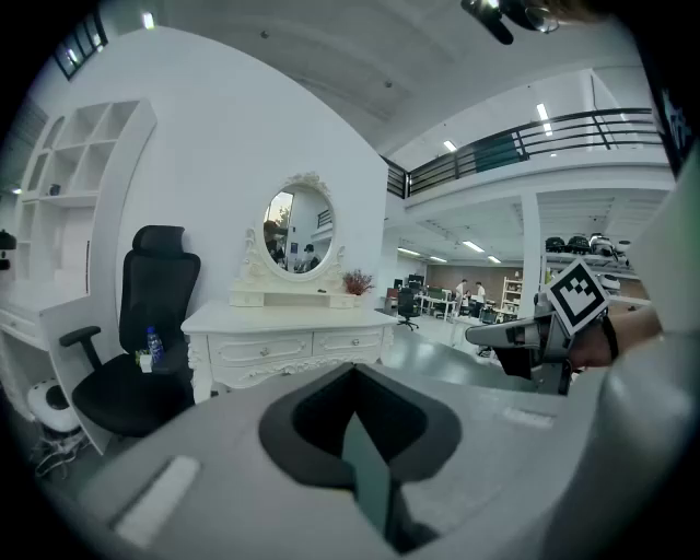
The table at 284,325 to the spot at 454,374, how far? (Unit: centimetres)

Approx. 228.2 centimetres.

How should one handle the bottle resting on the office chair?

Grasp it gently around its body and keep it upright while lifting it.

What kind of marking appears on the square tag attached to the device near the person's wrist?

A black-and-white fiducial pattern

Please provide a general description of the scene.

The photo shows a bright, white-walled indoor space with an ornate white dressing table, an oval mirror, a black office chair and a white shelving unit. On the right, an open work area with people and shelves lies beneath an upper level with a dark railing. A gripper is visible in the foreground, and a person's arm with another device appears at the right.

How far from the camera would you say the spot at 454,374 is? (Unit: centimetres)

Approx. 180.0 centimetres.

